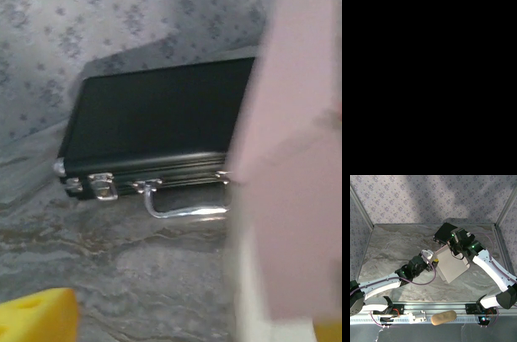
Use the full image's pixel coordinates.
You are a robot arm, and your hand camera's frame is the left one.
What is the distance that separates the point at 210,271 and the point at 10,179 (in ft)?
1.005

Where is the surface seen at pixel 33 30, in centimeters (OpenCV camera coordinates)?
(-19.9, -20.4, 49.2)

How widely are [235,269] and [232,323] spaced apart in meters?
0.053

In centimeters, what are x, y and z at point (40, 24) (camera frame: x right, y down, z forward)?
(-19.0, -21.3, 49.4)

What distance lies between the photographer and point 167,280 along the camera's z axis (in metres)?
0.319

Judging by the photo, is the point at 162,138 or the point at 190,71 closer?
the point at 162,138

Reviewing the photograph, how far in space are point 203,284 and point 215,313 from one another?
0.031 m

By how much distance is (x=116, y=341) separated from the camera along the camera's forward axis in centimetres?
28.5

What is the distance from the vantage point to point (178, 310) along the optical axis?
0.973 feet

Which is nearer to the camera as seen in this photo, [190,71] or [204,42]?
[190,71]

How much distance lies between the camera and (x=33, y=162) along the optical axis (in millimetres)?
483

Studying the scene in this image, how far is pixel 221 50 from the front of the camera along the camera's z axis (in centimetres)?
68.8

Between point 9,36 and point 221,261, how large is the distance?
0.423 metres

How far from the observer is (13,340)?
0.212ft

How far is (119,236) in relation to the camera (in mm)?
367

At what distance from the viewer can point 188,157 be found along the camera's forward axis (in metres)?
0.359

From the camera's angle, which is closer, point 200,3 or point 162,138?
point 162,138
